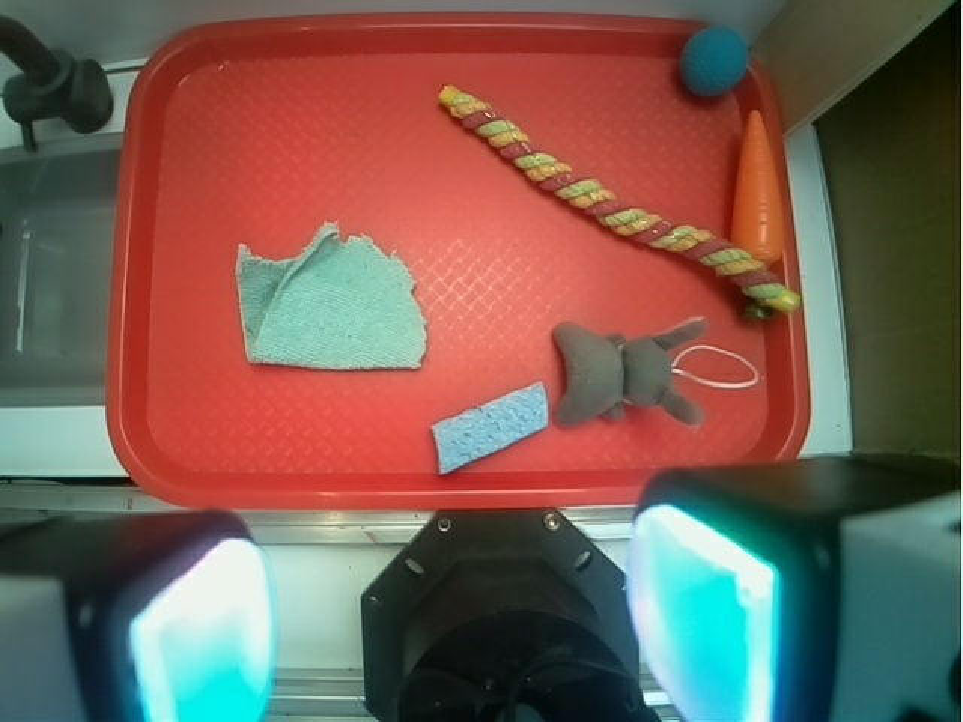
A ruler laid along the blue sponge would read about 0.065m.
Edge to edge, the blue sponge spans 0.027m.
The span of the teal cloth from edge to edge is 0.100m.
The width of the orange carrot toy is 0.026m.
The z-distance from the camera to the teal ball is 0.286m.
